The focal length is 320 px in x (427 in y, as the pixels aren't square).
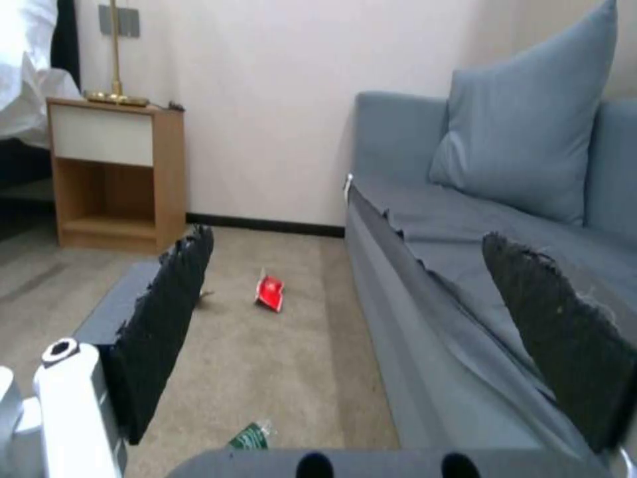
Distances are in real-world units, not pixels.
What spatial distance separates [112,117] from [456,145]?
54.18 inches

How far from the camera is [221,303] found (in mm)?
1084

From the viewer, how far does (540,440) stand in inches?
11.36

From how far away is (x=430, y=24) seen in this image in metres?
1.577

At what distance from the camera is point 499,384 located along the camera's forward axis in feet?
1.113

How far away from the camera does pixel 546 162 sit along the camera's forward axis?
100.4cm

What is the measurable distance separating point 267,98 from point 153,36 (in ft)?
1.899

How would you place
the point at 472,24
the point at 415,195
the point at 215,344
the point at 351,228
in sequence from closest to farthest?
the point at 215,344 → the point at 415,195 → the point at 351,228 → the point at 472,24

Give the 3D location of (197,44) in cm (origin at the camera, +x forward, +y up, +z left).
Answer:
(155.4, 71.0, 59.2)

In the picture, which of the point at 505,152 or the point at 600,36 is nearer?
the point at 600,36

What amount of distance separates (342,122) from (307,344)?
0.998 metres

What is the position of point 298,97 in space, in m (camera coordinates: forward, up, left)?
(1.621, 0.536, 0.106)

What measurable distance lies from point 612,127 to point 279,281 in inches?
42.80

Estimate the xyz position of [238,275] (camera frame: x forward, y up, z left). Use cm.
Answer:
(126.5, -10.6, 31.7)

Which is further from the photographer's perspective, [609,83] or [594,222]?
[609,83]

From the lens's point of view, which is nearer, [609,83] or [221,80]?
[609,83]

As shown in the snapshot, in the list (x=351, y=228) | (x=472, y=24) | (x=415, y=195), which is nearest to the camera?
(x=415, y=195)

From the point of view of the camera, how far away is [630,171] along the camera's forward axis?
34.25 inches

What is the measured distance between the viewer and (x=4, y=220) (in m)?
1.464

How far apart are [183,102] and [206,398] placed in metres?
1.242

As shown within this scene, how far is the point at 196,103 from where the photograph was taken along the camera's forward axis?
5.260ft

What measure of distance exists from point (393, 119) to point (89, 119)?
1261mm

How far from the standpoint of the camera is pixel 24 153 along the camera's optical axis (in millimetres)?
1239
